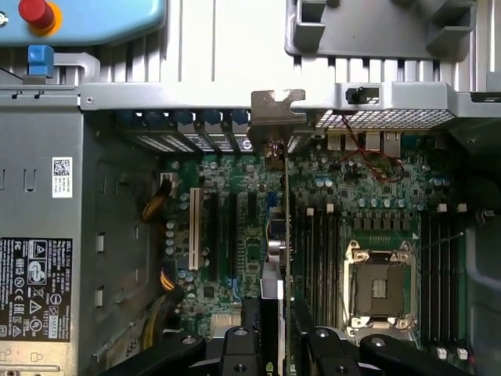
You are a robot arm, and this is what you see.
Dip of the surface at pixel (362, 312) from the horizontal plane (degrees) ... 5 deg
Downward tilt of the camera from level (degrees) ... 88 deg
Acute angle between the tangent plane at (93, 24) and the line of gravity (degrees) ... 88 deg
